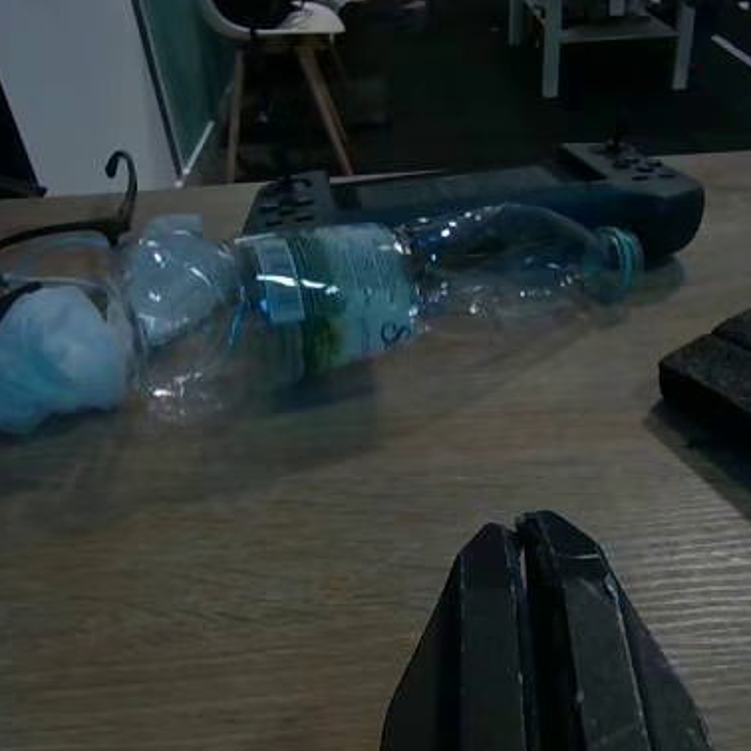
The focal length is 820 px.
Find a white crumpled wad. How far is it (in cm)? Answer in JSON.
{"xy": [40, 358], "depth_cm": 27.6}
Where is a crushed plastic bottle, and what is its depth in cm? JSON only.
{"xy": [360, 297], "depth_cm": 28.0}
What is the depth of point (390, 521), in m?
0.251
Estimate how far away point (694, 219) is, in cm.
36.1
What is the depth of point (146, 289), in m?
0.284
